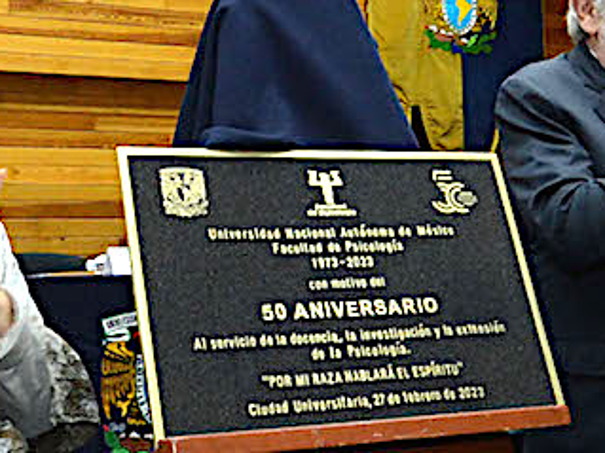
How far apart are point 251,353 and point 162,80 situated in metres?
5.28

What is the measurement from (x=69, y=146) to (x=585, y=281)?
5042 millimetres

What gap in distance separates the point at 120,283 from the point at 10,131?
3.18m

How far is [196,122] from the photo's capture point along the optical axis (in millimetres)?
1745

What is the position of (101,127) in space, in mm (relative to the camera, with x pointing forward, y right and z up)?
(6541, -1028, 505)

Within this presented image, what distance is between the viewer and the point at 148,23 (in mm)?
6607

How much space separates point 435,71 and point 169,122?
5.34 ft

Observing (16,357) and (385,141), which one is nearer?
(16,357)

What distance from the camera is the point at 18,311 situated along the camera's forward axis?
1529mm

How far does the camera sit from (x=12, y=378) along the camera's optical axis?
1.50 m

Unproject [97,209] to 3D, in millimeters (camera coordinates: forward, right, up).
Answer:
(6359, -1022, 82)

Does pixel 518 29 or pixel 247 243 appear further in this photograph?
pixel 518 29

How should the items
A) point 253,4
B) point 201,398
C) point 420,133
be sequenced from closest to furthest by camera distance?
point 201,398 < point 253,4 < point 420,133

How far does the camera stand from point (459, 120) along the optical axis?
7.37 metres

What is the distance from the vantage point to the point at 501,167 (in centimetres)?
175

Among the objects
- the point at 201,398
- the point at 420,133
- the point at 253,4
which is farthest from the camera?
the point at 420,133

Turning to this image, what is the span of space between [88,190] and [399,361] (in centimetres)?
500

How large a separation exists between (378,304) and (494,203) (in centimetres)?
25

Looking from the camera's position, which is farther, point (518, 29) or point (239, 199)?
point (518, 29)

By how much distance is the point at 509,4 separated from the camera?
757cm

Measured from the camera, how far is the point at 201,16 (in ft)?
22.2

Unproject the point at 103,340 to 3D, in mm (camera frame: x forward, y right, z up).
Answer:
(3332, -524, -303)

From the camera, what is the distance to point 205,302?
1478 millimetres
